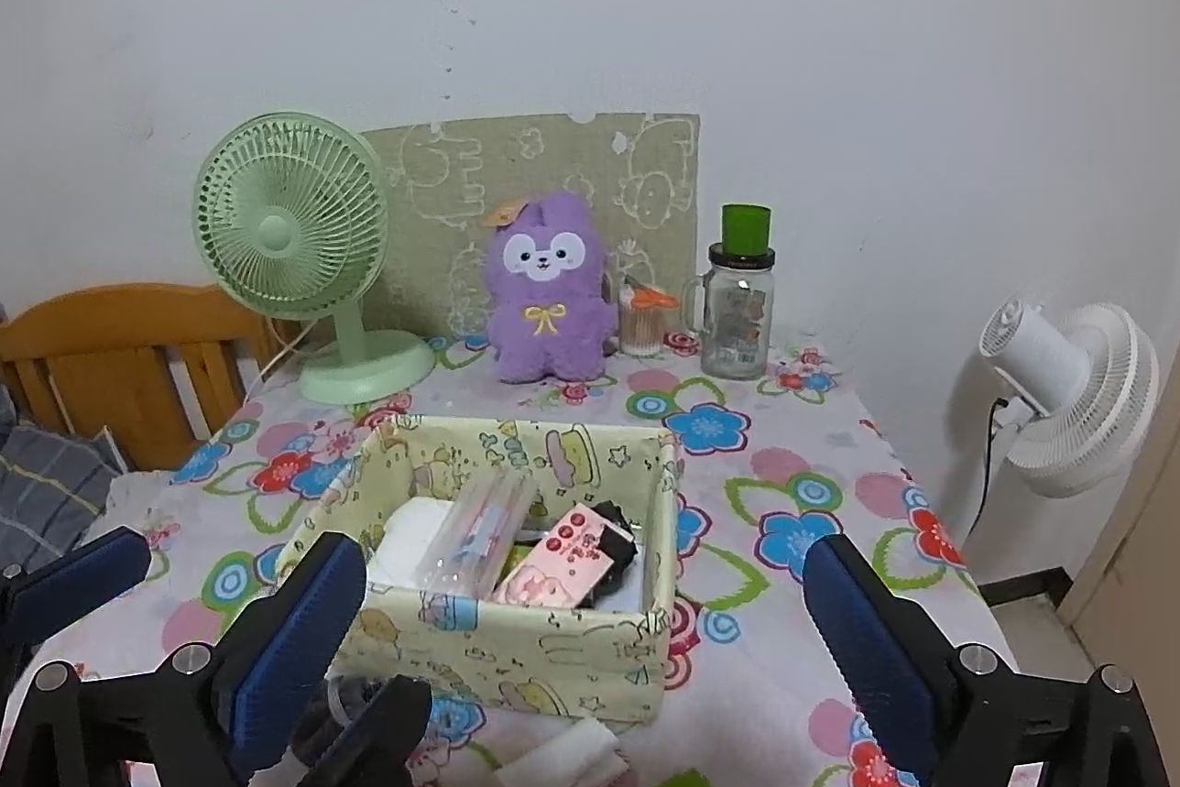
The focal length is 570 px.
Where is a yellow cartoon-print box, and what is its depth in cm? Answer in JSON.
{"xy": [518, 658], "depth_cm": 23.8}
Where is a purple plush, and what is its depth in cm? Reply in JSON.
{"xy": [549, 322], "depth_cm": 59.0}
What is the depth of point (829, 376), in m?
0.60
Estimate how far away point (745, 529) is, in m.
0.40
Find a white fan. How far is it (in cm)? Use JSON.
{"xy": [1063, 421], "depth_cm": 53.4}
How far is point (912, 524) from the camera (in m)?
0.38
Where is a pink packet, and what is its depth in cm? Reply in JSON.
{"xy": [564, 566], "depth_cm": 29.5}
